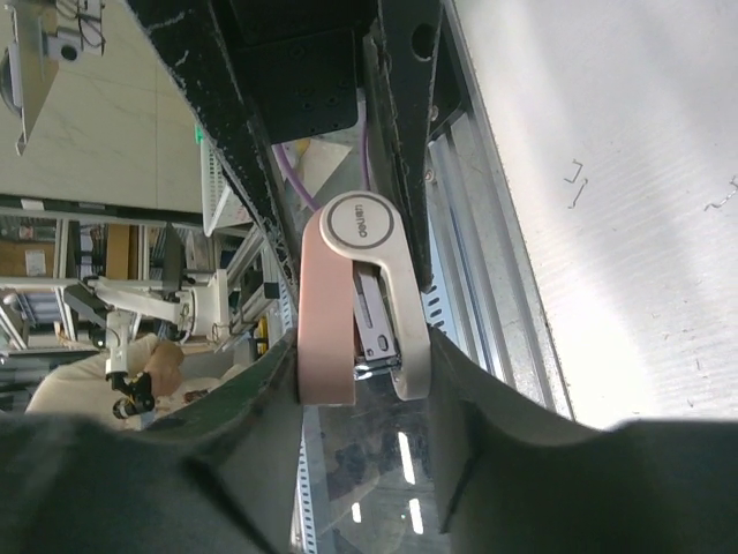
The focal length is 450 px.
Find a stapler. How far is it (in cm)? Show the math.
Position in the image: (362, 329)
Opposite edges: (363, 192), (363, 377)
Apparent span = 377 - 192 = 185 px
Physical span ≈ 5.8 cm
Depth = focal length · physical span / apparent span = 450 · 5.8 / 185 = 14.1 cm
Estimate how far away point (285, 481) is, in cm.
10.0
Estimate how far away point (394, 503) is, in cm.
45.5
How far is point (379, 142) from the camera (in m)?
0.15
